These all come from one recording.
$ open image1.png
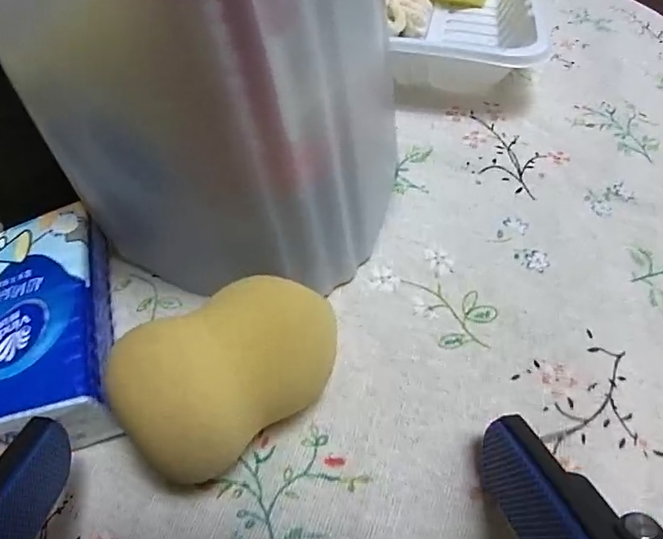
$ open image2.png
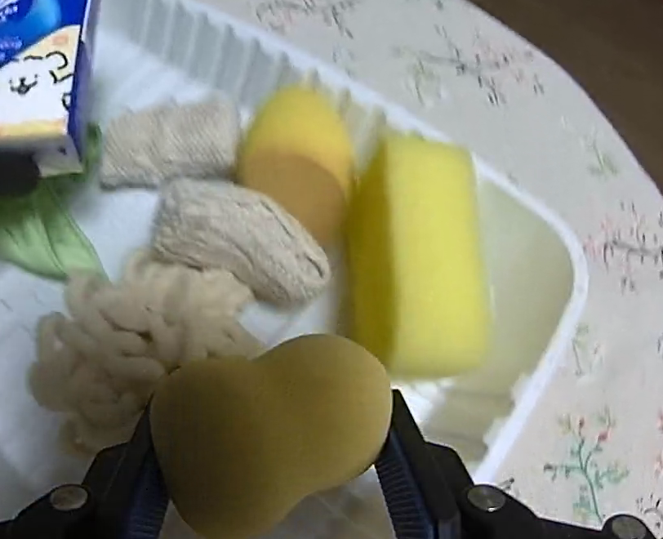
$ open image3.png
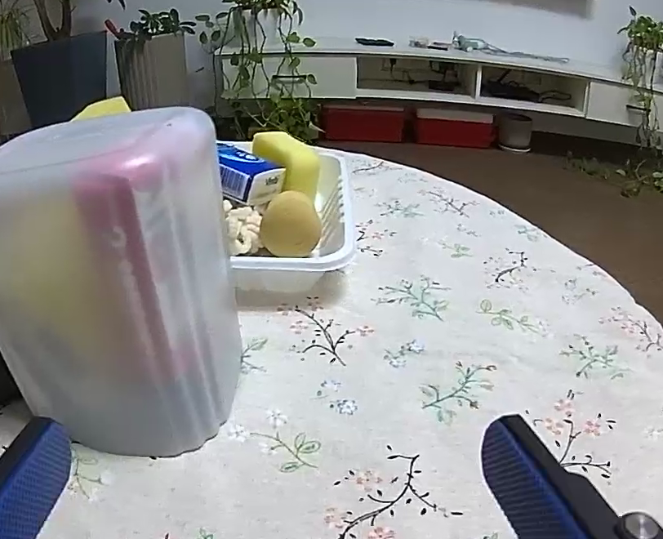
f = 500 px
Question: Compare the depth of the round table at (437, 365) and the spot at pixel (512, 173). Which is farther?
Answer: spot at pixel (512, 173)

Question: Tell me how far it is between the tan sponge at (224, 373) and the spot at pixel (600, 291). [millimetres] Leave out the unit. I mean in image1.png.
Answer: 117

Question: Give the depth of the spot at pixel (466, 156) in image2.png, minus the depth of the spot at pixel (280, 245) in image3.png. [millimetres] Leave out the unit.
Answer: -185

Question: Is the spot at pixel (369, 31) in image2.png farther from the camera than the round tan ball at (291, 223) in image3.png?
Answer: no

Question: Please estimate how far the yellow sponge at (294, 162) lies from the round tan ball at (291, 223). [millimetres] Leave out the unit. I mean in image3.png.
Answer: 69

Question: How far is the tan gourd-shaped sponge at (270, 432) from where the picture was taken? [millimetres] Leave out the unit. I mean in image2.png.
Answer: 86

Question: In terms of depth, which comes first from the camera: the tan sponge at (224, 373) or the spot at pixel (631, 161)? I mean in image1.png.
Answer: tan sponge at (224, 373)

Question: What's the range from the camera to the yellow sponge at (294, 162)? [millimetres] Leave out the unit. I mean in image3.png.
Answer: 364

